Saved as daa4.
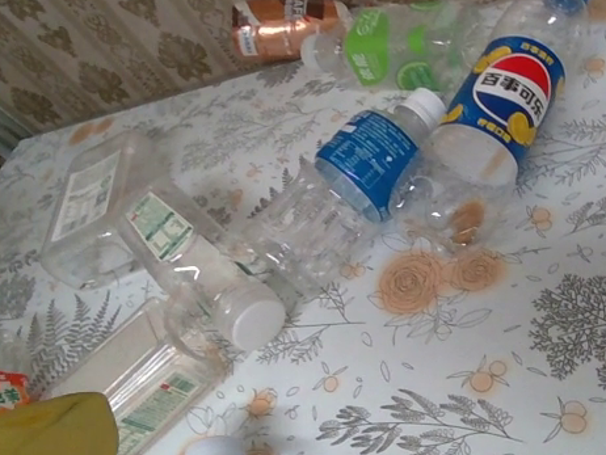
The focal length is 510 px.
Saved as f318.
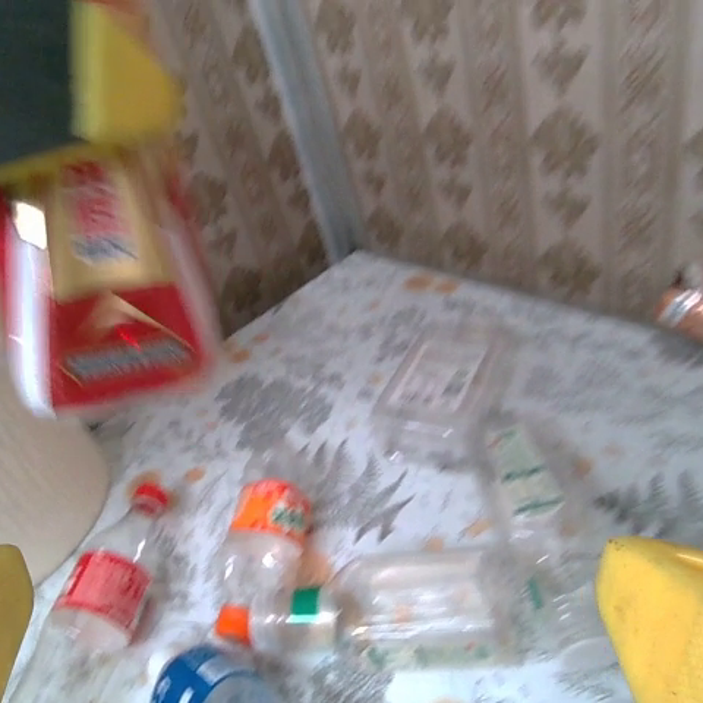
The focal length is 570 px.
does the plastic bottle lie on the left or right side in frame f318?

Left

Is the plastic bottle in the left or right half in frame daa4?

Right

